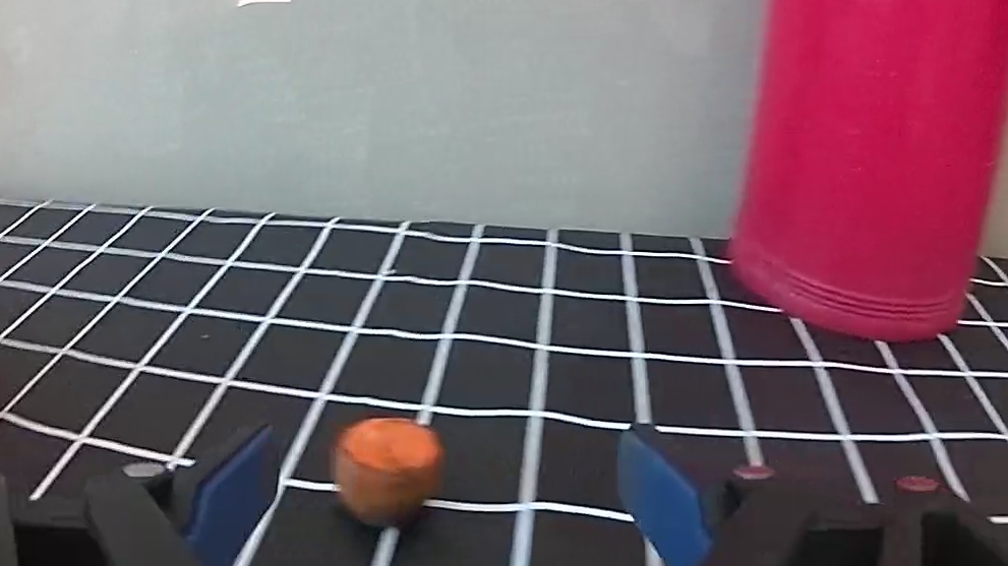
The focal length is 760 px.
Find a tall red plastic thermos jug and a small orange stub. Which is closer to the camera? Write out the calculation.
Tall red plastic thermos jug: pixel (902, 8), depth ≈ 25.1 cm
Small orange stub: pixel (388, 462), depth ≈ 19.5 cm
Depths: 19.5 < 25.1
Answer: small orange stub
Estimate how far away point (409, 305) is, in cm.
31.9
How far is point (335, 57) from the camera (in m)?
0.402
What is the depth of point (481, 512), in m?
0.210
